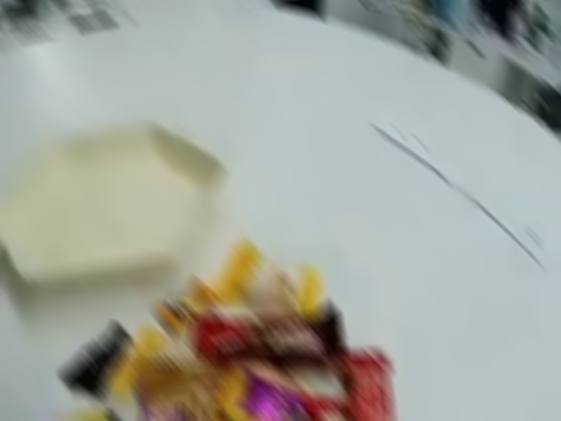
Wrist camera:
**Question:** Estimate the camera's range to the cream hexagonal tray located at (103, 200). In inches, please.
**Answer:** 12.3 in

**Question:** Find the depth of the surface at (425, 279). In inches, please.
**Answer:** 11.8 in

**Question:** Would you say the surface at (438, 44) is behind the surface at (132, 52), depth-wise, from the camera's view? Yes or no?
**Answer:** Yes

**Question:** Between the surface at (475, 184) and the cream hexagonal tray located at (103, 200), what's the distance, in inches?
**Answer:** 17.6 in

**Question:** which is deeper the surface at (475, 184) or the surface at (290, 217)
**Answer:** The surface at (475, 184)

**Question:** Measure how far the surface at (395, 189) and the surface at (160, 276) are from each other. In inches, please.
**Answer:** 10.5 in

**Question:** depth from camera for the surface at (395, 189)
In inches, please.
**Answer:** 15.5 in

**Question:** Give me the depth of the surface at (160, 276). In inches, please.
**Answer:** 10.3 in

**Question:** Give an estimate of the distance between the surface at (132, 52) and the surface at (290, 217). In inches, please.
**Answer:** 23.9 in

